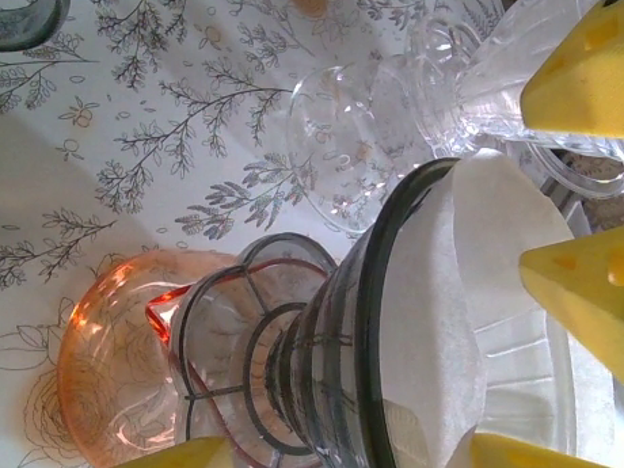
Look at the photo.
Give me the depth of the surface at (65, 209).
~22.4 centimetres.

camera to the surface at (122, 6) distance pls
~26.1 centimetres.

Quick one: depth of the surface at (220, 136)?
~28.8 centimetres.

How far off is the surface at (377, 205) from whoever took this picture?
~37.4 centimetres.

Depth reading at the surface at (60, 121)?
~23.0 centimetres.

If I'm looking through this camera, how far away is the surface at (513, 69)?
~22.6 centimetres.

